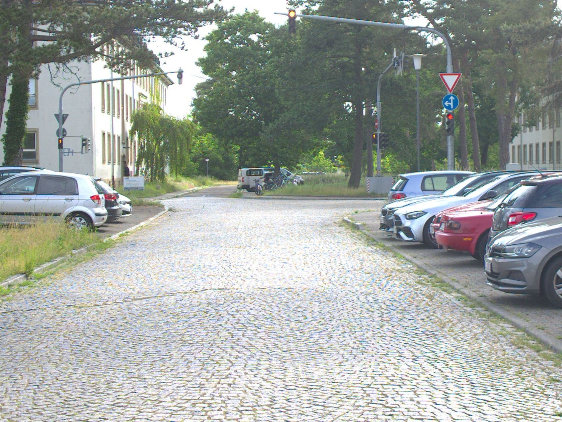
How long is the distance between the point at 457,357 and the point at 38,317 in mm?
4887

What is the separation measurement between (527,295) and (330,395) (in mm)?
5981

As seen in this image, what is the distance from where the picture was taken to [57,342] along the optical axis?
10809mm

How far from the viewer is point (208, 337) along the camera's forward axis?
35.8ft

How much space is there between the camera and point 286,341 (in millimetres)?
10594

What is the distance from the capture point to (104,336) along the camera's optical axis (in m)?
11.2

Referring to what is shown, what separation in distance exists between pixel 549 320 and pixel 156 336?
4.28 meters

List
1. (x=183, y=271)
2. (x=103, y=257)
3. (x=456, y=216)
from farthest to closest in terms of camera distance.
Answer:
(x=103, y=257)
(x=456, y=216)
(x=183, y=271)

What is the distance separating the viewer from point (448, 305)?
45.8ft

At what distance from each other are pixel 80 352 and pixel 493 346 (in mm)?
3664

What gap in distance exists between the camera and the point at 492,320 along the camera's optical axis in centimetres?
1279

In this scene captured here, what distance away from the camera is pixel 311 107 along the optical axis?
73.0m

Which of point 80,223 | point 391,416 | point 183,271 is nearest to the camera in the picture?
point 391,416

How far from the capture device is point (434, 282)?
56.5ft

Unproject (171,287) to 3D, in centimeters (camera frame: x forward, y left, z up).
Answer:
(1578, 144, -99)

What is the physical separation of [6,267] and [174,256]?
4.57 meters

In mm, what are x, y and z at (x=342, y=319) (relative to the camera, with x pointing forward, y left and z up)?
(12298, -635, -1096)

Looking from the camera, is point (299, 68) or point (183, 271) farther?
point (299, 68)

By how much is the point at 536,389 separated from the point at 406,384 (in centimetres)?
95

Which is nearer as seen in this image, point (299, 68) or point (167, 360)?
point (167, 360)

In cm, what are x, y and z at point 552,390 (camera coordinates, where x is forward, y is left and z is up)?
(867, -196, -129)

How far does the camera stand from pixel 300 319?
12.2m

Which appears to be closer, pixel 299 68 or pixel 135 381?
pixel 135 381
